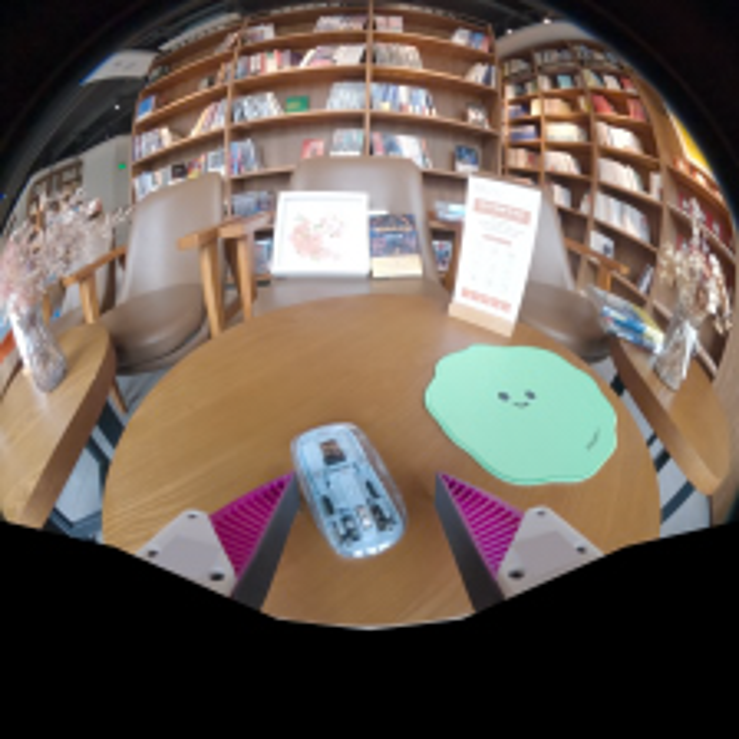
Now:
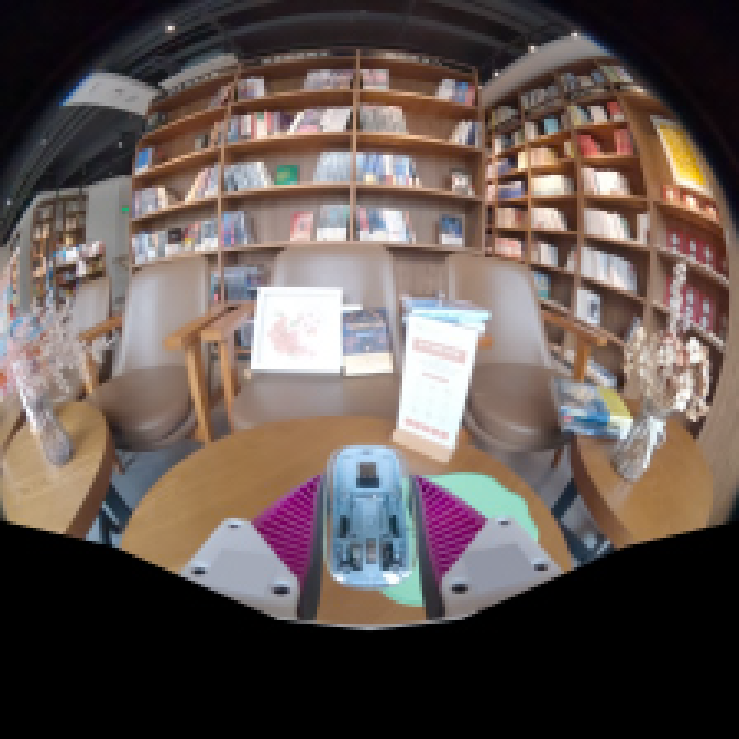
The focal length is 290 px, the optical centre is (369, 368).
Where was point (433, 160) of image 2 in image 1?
[449, 95]
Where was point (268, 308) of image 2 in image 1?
[289, 212]
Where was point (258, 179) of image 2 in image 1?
[268, 109]
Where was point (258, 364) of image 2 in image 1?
[279, 267]
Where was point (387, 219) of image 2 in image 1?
[403, 145]
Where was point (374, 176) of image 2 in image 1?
[389, 105]
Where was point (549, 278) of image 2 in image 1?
[561, 219]
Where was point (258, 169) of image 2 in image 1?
[268, 100]
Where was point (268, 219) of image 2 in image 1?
[278, 147]
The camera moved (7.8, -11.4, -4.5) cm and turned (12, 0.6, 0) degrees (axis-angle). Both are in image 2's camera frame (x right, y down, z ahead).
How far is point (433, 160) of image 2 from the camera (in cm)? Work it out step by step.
Same point in image 1: (449, 95)
Lens distortion: too large to triangulate
Estimated depth ≈ 169.4 cm
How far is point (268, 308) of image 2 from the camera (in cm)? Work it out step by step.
Same point in image 1: (289, 212)
Lens distortion: too large to triangulate
Estimated depth ≈ 92.1 cm
